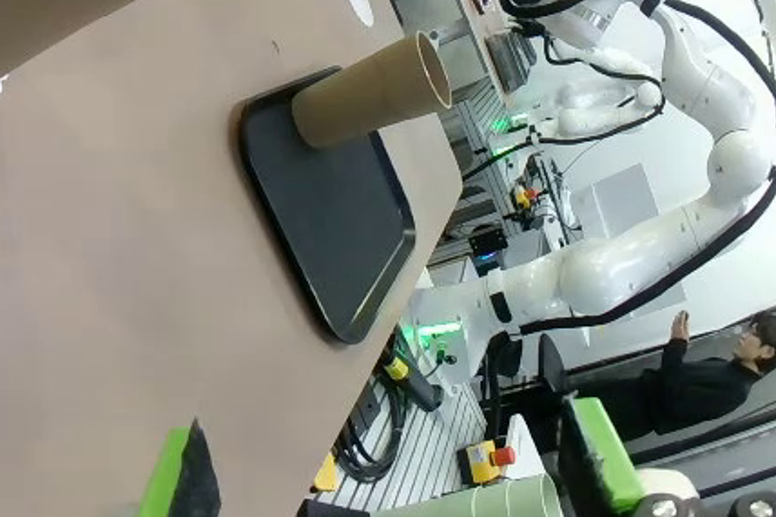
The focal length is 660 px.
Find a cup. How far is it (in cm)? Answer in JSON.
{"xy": [397, 84], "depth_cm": 64.2}
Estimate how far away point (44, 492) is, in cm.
28.6
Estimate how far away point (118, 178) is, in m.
0.424
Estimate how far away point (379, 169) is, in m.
0.889
